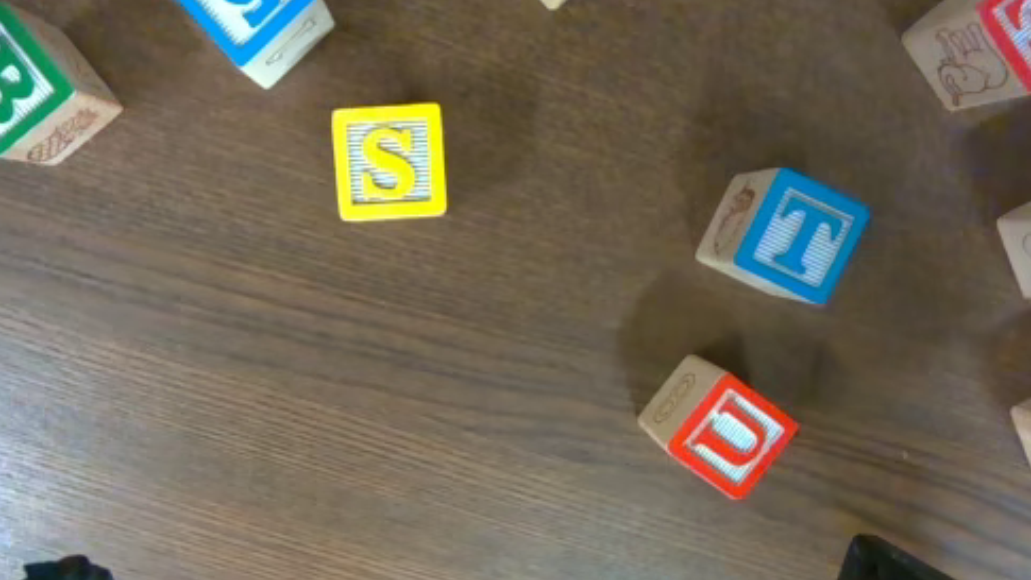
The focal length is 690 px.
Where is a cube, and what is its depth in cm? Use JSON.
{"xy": [781, 241], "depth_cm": 19.6}
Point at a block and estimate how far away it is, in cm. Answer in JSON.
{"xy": [15, 79], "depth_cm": 18.5}
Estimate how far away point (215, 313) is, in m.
0.23
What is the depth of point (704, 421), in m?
0.21
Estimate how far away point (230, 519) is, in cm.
24.1
